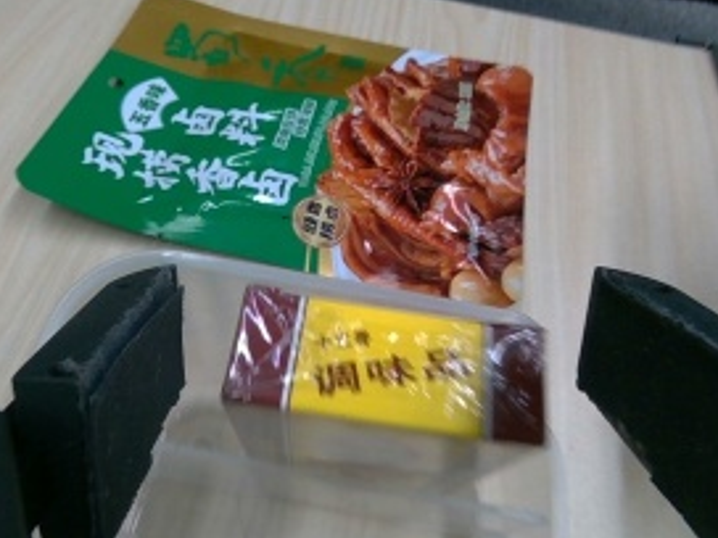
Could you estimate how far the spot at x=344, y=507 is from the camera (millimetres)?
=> 208 millimetres
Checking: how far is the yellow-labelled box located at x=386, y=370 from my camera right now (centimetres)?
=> 10.8 centimetres
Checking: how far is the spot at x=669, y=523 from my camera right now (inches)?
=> 8.7 inches
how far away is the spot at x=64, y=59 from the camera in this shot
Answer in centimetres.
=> 31.0 centimetres
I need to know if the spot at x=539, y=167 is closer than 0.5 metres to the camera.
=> yes
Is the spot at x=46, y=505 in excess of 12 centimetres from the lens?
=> no
